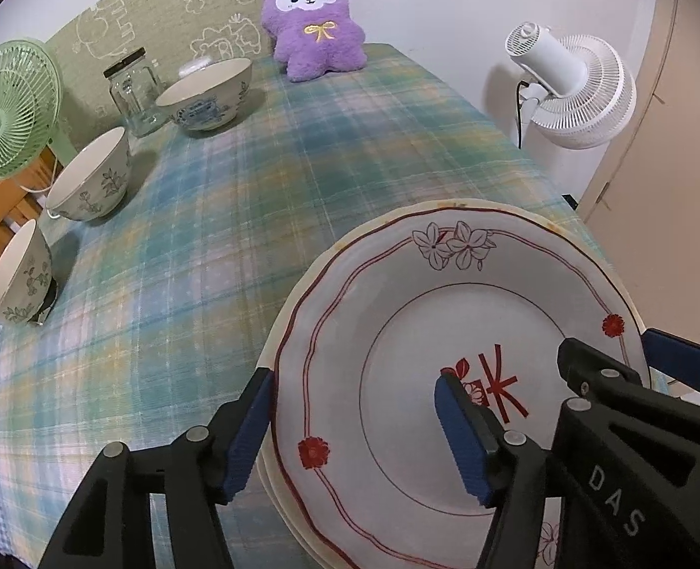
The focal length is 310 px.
- From where this photo was taken, how far away is the point at (x=148, y=301) (millimeters)?
- 203 millimeters
- Which one is less deep in the scene, the purple plush toy at (x=315, y=41) or the point at (x=244, y=512)?
- the point at (x=244, y=512)
- what is distance of the point at (x=554, y=384) to the camera
Give it in millimeters.
- 120 millimeters
- Identify whichever of the point at (x=512, y=356) and the point at (x=553, y=117) lies farther from the camera.
- the point at (x=553, y=117)
- Which is closer to the camera if you compare the point at (x=369, y=510) and the point at (x=322, y=241)?
- the point at (x=369, y=510)
